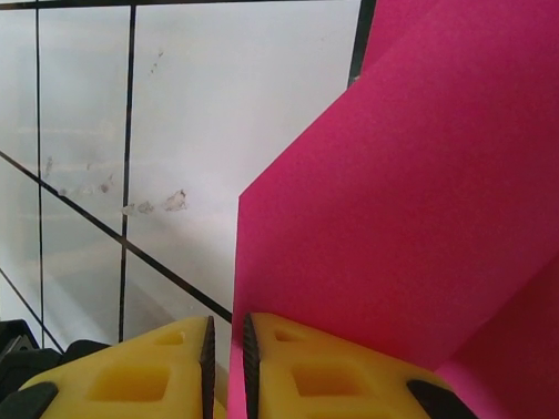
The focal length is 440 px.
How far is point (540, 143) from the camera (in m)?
0.05
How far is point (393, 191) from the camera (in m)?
0.07
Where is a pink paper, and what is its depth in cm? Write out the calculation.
Location: (416, 206)
Edge pixels: (358, 83), (549, 258)
Apparent size = √((549 − 358)² + (258 − 83)²) = 259 px
True size ≈ 3.5 cm
Distance from the camera = focal length × true size / apparent size = 440 × 3.5 / 259 = 5.9 cm
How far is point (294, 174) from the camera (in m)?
0.08
